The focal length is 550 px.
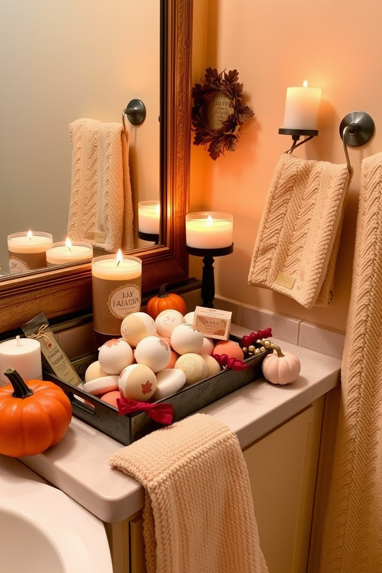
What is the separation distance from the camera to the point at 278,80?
1220mm

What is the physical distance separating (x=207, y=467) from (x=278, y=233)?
0.56 metres

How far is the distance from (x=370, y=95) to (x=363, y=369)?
55 cm

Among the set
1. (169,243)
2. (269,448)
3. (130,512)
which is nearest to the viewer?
(130,512)

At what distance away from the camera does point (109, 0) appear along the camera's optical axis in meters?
1.16

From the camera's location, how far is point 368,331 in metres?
1.09

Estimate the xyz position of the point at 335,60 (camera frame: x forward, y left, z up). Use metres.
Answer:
(1.12, -0.30, 0.46)

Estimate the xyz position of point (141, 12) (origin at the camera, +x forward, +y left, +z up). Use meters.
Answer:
(1.23, 0.11, 0.62)

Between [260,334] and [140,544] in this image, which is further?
[260,334]

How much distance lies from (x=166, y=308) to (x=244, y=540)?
0.51m

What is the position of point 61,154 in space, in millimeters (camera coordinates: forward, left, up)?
(1126, 270, 274)

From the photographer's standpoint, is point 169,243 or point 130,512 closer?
point 130,512

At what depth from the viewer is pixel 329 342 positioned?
1.25 m

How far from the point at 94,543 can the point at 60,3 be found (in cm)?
98

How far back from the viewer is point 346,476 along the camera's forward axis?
118 centimetres

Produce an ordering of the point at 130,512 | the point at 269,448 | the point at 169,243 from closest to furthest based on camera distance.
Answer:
the point at 130,512
the point at 269,448
the point at 169,243

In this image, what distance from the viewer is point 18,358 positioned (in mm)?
954

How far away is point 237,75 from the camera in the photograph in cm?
128

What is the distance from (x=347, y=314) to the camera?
122 centimetres

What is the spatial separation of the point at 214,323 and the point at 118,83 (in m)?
0.57

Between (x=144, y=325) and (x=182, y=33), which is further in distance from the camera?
(x=182, y=33)

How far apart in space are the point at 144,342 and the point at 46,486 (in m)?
0.29

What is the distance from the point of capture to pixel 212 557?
90 cm
